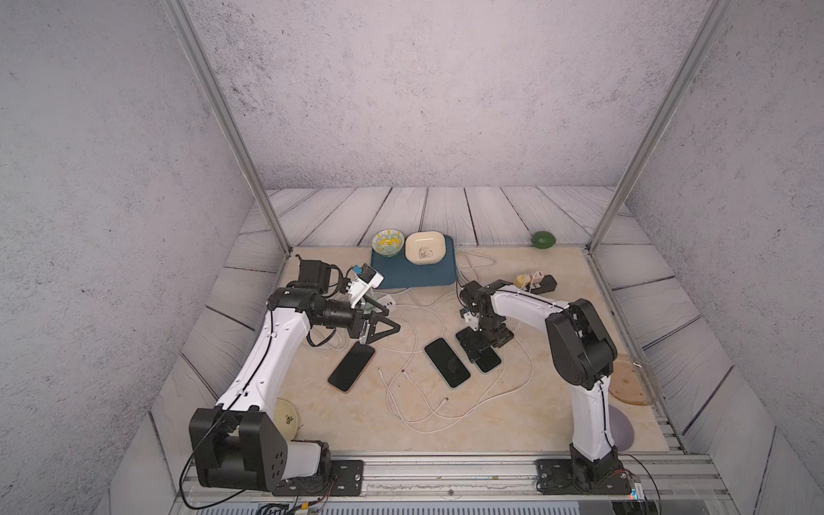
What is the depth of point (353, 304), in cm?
67.3
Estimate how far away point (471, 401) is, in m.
0.865
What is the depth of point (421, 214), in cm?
116.4
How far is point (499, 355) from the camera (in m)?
0.950
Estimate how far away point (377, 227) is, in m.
1.206
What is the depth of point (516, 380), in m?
0.893
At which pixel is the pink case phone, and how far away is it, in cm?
(345, 374), 90.8 cm
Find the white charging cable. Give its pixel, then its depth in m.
(395, 395), 0.873 m
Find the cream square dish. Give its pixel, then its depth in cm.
(422, 247), 119.4 cm
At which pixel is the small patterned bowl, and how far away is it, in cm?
(386, 243), 121.1 cm
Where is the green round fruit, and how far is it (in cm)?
(541, 239), 120.3 cm
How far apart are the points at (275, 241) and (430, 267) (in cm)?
59.0
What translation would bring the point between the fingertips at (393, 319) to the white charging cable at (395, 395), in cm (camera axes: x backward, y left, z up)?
-14.4, 0.7, -22.5
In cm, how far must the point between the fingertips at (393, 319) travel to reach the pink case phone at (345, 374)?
29.5
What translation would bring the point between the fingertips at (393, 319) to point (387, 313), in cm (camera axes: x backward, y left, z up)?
-4.2, 1.9, 0.9
